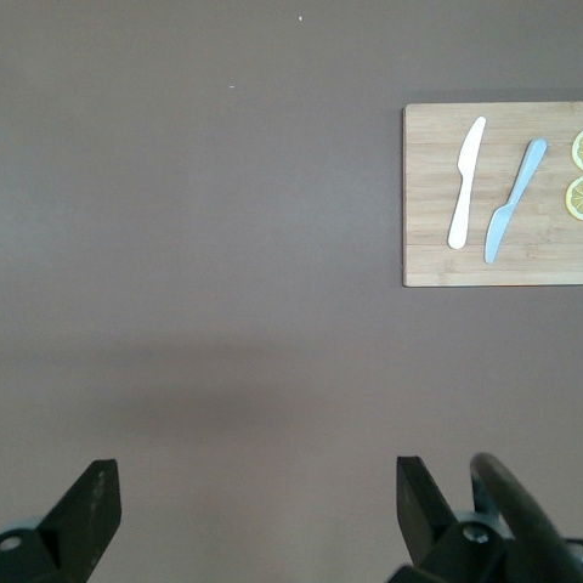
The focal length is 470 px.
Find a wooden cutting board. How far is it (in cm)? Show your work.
Location: (548, 248)
Endpoints: (530, 102), (531, 284)
Size in the image = √((531 − 530)² + (284 − 102)²) = 182 px
Physical size ≈ 24.0 cm
Distance from the camera = focal length × physical size ÷ size in the image = 470 × 24.0 ÷ 182 = 62.0 cm
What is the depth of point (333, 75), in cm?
62.2
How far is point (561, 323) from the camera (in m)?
0.637
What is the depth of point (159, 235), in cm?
63.7
